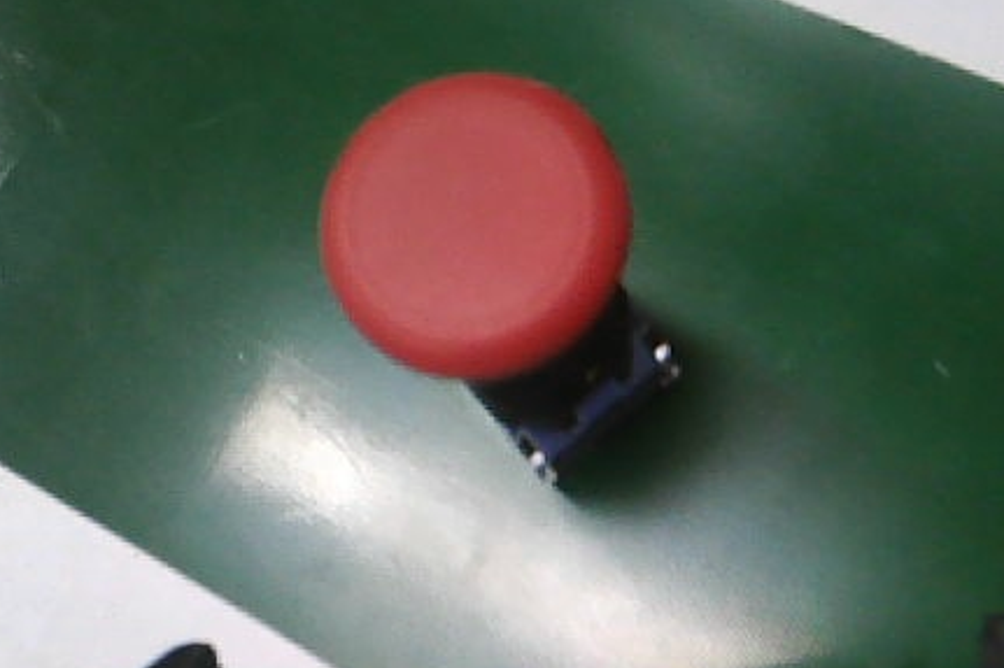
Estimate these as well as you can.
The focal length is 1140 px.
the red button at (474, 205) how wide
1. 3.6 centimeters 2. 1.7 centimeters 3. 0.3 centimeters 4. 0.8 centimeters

1

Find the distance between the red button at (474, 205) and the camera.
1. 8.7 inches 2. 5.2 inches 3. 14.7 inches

2

